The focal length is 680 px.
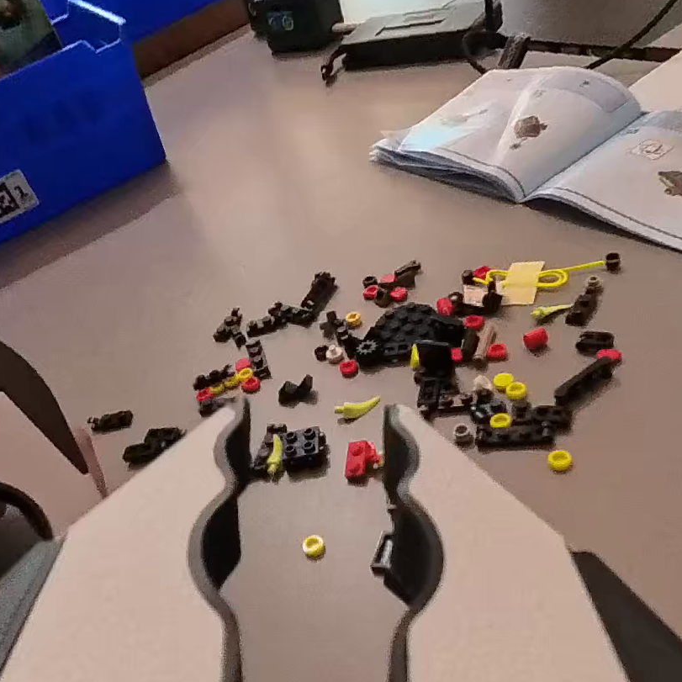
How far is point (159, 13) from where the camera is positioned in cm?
86.7

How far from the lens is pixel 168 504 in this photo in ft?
0.318

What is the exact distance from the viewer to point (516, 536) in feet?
0.303

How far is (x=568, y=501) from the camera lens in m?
0.232

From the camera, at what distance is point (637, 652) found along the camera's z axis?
0.073 m

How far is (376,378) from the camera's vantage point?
0.313 meters

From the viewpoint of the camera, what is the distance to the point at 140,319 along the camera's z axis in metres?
0.415

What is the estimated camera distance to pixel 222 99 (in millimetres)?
697
